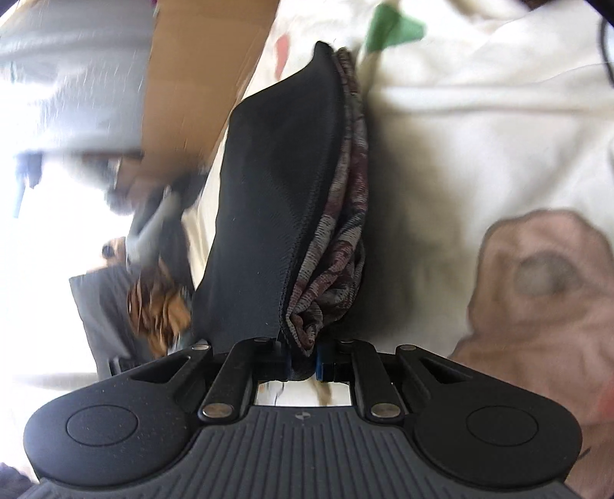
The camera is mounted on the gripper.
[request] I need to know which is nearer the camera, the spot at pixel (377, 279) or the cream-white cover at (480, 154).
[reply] The cream-white cover at (480, 154).
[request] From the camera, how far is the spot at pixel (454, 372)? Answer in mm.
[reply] About 70 mm.
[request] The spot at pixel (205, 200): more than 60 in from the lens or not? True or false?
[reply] False.
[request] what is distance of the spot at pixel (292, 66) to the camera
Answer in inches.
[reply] About 11 in.
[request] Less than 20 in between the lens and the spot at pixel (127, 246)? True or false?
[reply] False.
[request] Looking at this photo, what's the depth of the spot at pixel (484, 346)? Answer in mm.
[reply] About 109 mm.
